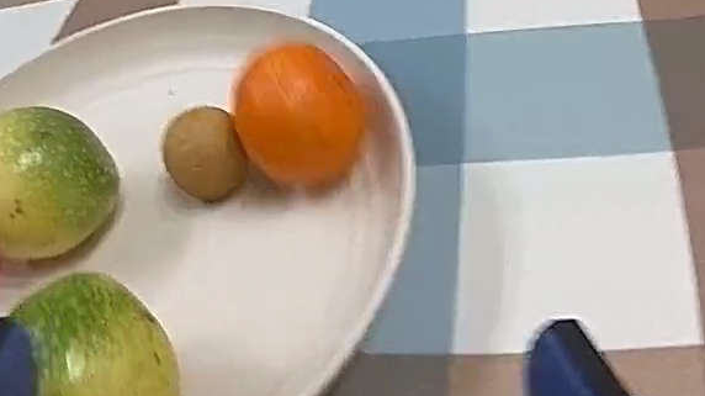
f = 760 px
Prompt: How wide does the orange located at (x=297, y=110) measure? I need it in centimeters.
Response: 3.9 centimeters

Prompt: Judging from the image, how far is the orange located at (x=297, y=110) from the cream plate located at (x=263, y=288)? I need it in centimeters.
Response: 5.2 centimeters

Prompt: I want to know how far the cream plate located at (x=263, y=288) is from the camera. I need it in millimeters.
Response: 215 millimeters

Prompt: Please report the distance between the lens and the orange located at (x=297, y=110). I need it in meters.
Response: 0.216 meters

